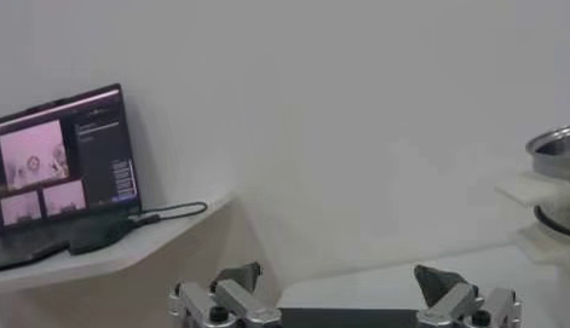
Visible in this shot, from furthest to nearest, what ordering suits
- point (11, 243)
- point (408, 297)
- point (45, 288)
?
point (45, 288) > point (11, 243) > point (408, 297)

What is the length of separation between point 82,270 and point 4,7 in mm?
709

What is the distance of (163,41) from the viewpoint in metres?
0.817

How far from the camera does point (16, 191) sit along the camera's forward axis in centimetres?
90.2

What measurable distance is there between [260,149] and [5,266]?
1.412 feet

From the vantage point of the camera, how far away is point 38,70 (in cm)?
90.7

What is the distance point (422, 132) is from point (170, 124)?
0.499m

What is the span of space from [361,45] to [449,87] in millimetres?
174

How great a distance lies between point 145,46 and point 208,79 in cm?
14.9

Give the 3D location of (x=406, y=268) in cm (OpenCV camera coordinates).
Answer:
(21.9, 18.8, 69.9)

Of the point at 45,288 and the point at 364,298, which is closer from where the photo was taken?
the point at 364,298

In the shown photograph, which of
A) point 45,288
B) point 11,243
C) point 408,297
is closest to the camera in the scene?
point 408,297

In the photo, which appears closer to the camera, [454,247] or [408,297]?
[408,297]

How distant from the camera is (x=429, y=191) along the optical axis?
27.69 inches

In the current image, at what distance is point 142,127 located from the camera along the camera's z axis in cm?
85.4

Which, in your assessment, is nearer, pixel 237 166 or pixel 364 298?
pixel 364 298

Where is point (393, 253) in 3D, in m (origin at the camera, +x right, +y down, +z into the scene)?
(0.206, 0.169, 0.733)

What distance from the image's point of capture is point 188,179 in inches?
32.96

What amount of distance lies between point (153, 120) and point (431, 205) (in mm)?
577

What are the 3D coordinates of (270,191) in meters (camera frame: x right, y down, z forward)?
(-0.027, 0.055, 0.790)

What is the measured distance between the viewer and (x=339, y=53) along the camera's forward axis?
722 mm

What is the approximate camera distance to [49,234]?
2.427ft

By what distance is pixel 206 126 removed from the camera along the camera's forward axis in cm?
81.3
